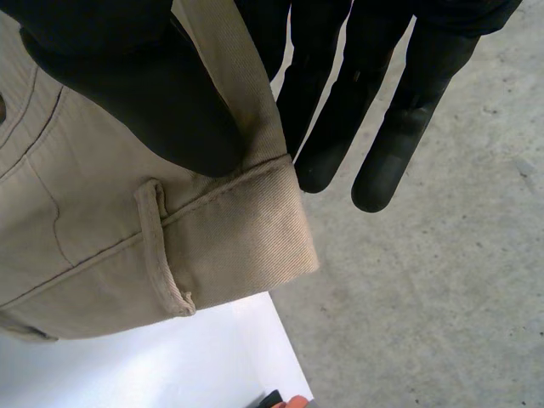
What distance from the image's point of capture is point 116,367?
1.255 ft

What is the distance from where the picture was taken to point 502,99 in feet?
2.00

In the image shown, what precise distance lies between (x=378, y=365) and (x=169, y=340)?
46.3 centimetres

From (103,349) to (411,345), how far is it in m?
0.57

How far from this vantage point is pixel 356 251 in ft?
2.34

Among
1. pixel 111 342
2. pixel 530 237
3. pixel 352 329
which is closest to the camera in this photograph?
pixel 111 342

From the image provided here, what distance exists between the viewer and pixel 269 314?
744 millimetres

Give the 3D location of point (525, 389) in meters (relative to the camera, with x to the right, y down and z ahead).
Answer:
(0.464, 0.341, 0.602)

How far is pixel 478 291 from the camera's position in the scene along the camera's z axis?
2.062 ft

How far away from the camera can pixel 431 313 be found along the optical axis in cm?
66.0

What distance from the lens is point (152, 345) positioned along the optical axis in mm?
437

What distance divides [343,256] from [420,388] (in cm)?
30.1

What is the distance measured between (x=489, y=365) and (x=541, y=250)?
9.22 inches

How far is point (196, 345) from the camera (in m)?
0.50

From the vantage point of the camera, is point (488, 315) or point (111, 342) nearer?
point (111, 342)

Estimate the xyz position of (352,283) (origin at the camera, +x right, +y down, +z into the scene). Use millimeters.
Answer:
(179, 176, 718)

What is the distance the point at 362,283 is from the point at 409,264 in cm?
10.3

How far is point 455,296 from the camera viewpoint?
2.110ft

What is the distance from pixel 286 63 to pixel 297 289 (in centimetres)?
52.3

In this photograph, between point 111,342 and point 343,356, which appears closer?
point 111,342

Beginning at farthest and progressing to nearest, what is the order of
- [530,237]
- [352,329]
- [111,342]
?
[352,329] → [530,237] → [111,342]

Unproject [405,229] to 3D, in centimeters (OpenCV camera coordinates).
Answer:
(27.7, 5.8, 67.6)

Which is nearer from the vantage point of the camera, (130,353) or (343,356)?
(130,353)
